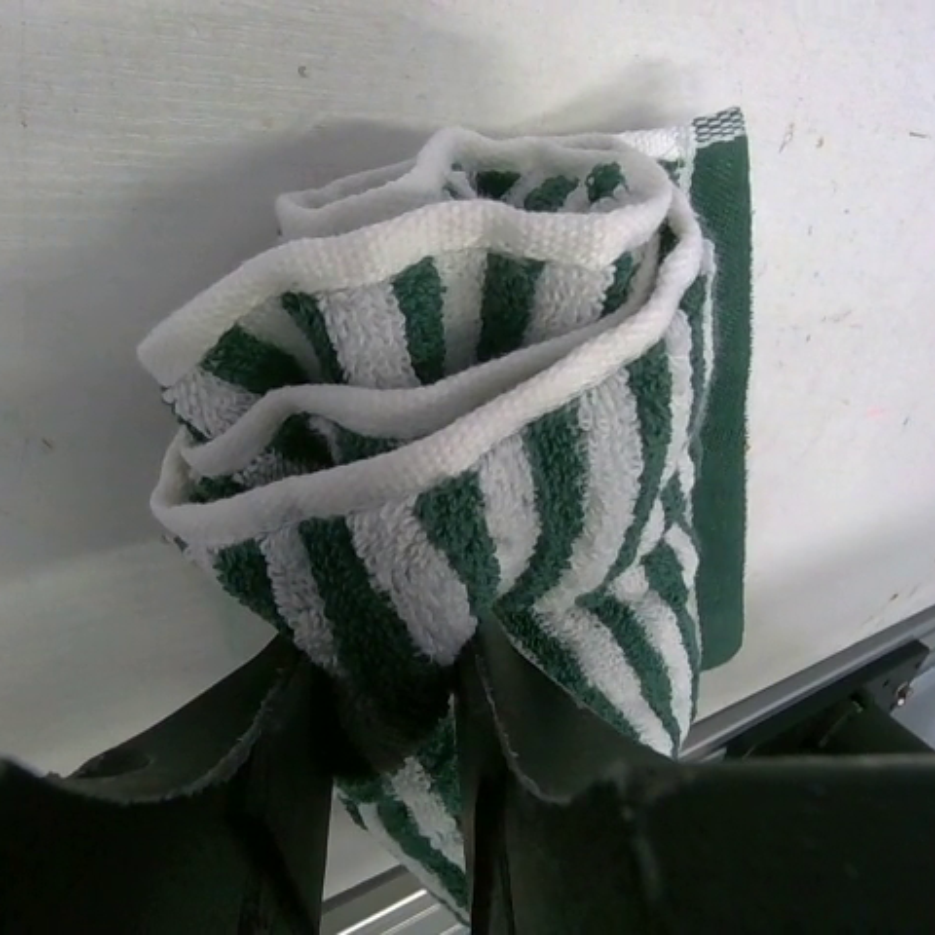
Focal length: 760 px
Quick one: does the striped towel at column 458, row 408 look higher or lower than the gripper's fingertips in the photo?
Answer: Higher
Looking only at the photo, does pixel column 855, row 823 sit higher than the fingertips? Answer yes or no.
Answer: No
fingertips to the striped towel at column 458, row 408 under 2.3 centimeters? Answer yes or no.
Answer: No
